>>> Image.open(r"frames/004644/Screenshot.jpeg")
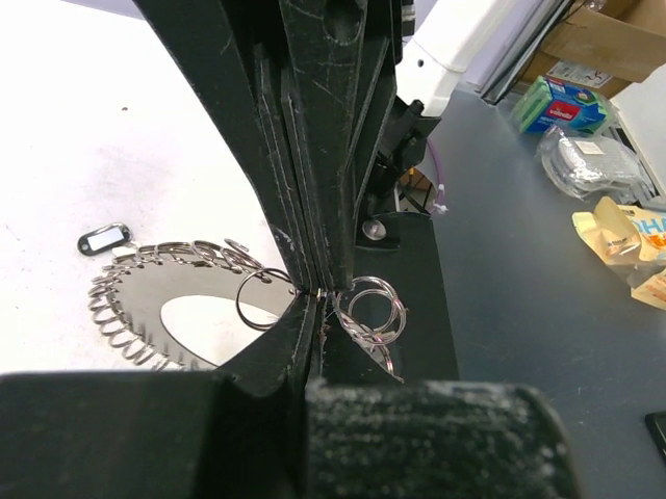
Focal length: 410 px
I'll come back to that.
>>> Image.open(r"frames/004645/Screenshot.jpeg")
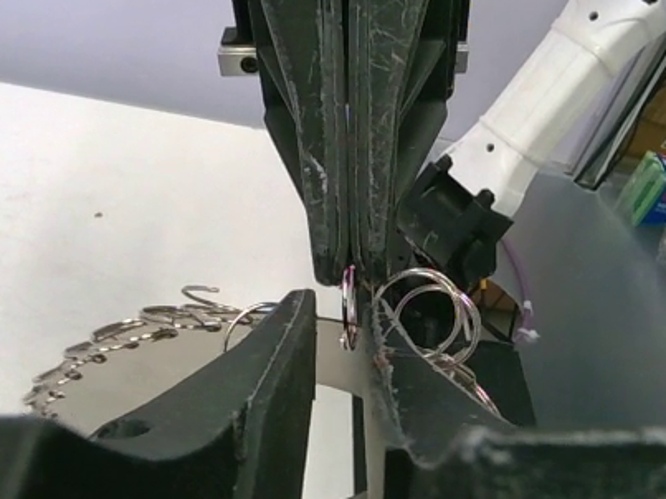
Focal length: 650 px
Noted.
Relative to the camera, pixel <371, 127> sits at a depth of 149 mm.
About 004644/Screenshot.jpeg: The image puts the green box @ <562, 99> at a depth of 650 mm.
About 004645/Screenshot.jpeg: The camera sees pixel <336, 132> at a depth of 148 mm.
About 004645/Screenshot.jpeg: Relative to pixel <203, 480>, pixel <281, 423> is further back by 43 mm.
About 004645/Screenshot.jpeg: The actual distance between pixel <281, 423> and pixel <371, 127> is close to 78 mm.
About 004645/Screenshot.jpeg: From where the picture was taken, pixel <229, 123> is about 768 mm away.
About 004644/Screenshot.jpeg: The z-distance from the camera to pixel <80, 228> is 408 mm.
